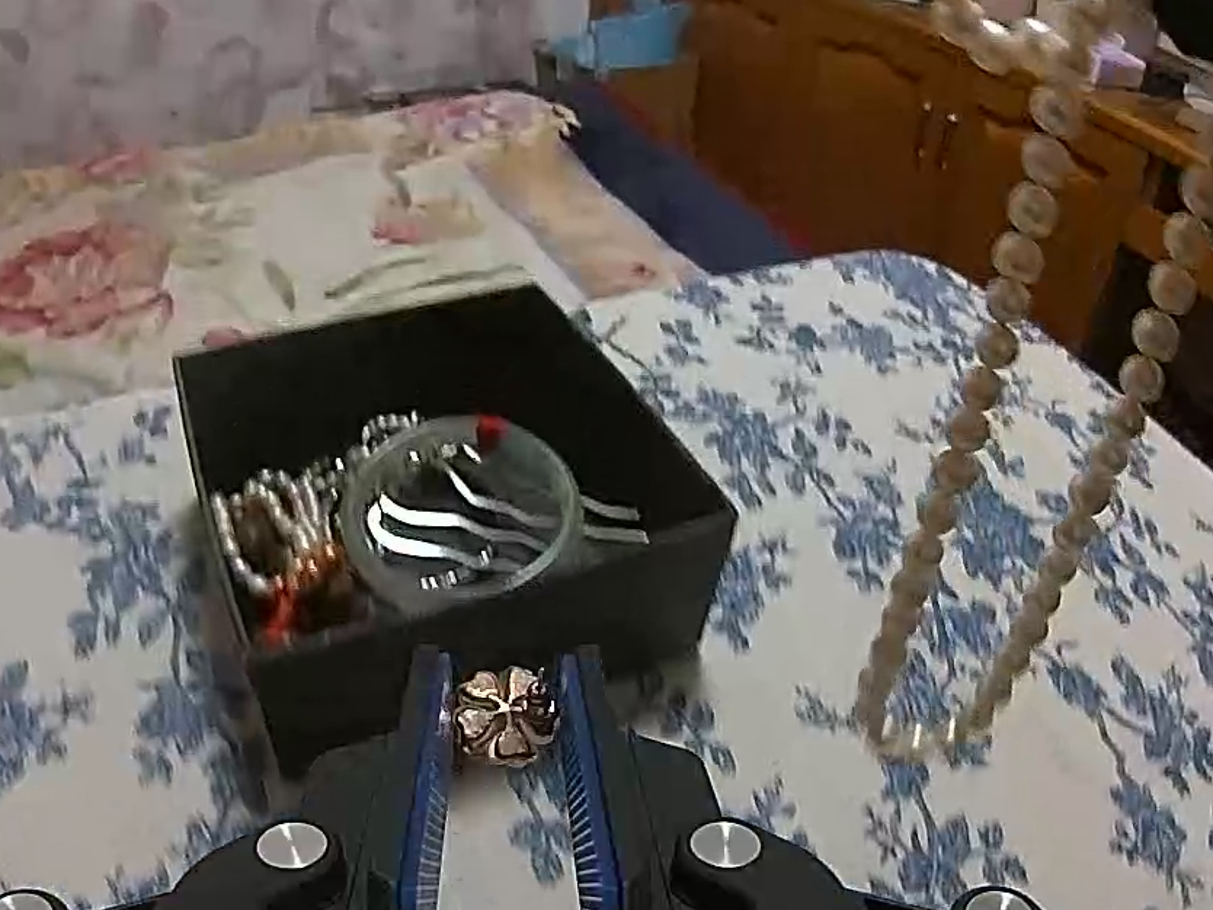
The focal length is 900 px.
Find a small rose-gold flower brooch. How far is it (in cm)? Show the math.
Position in the image: (499, 717)
Edges: (505, 670), (505, 766)
Span in pixels = 766 - 670 = 96 px
Actual span: about 1.5 cm
Distance = focal length * actual span / span in pixels = 900 * 1.5 / 96 = 14.1 cm
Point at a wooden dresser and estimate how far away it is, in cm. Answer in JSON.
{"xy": [873, 103], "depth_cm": 145.4}
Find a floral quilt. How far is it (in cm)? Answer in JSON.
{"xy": [101, 278], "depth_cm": 97.4}
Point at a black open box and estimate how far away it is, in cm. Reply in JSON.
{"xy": [479, 625], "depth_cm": 20.6}
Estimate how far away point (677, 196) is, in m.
1.182
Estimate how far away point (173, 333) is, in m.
0.881
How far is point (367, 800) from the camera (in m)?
0.087
